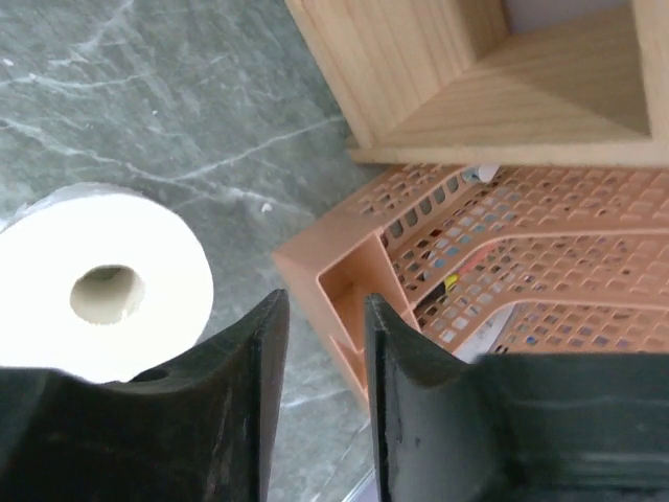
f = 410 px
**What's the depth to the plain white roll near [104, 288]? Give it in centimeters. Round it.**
about 23 centimetres

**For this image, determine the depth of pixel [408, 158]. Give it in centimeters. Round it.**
about 31 centimetres

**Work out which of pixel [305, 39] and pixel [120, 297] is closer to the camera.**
pixel [120, 297]

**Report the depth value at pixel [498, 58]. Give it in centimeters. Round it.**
about 36 centimetres

